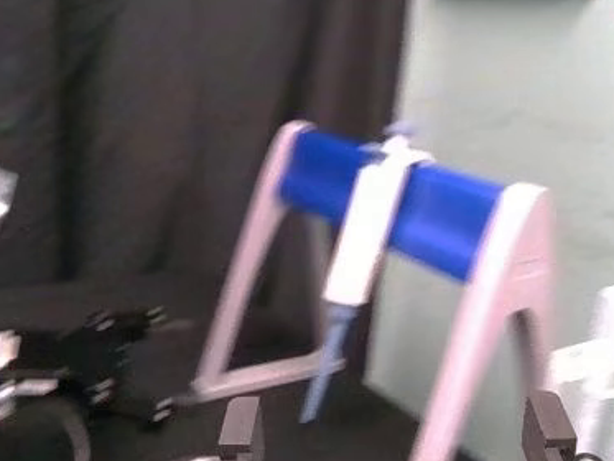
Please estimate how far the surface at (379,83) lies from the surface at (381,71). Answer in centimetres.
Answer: 1.7
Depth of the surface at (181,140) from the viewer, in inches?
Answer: 36.0
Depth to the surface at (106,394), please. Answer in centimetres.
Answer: 44.7
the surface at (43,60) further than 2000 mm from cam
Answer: no
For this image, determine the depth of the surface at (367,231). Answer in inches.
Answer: 18.7
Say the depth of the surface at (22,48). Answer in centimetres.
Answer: 77.0
